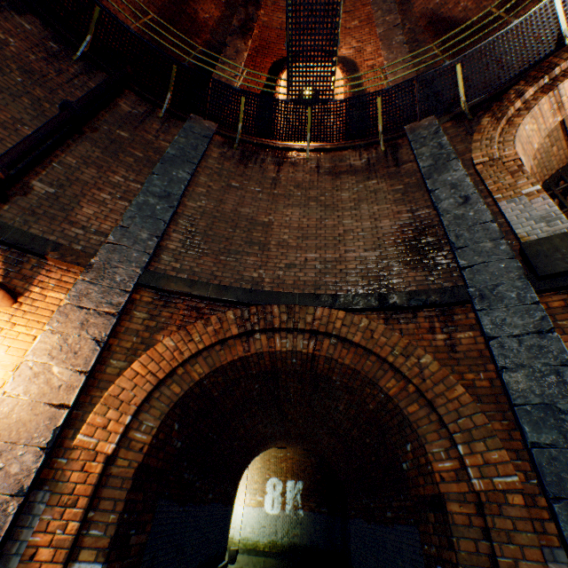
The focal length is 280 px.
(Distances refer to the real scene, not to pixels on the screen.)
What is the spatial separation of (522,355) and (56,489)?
5037 mm

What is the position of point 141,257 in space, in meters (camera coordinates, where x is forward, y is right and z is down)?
(4.39, -2.20, -0.41)

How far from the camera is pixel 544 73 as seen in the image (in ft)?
18.3

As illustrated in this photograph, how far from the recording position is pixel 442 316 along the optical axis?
13.1ft

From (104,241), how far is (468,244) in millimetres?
5666

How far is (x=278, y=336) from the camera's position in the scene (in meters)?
4.20

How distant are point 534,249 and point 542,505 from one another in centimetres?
293

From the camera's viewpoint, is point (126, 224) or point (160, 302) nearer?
point (160, 302)

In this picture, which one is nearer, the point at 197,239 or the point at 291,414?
the point at 197,239

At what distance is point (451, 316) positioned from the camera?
395 centimetres

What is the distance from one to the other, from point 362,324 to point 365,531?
325 inches

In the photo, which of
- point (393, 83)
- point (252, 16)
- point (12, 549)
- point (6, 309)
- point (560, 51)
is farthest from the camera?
point (252, 16)

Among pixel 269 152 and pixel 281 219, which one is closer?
pixel 281 219

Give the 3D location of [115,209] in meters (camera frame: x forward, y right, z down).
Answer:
(4.95, -2.93, -1.31)

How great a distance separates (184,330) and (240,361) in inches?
36.2

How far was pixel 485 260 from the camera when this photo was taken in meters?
4.05

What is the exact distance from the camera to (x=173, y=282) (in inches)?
174

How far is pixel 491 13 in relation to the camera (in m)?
7.23

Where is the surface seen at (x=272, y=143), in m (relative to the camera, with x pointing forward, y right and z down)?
(7.55, -0.29, -3.74)

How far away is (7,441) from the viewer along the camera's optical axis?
2754mm

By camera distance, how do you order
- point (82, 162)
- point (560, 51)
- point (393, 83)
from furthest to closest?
point (393, 83), point (560, 51), point (82, 162)

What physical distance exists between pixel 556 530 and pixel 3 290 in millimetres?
6136

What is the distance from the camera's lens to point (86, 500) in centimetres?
275
